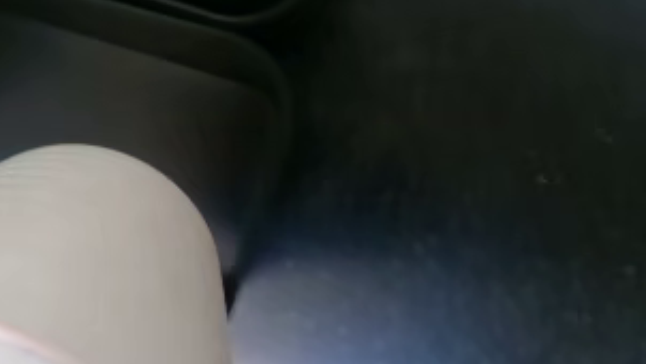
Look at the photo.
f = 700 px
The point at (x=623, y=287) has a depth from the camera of 0.22 m.
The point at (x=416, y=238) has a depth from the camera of 0.22 m.
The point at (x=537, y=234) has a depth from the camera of 0.22 m.
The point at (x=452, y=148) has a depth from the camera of 0.22 m.
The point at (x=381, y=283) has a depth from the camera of 0.22 m.
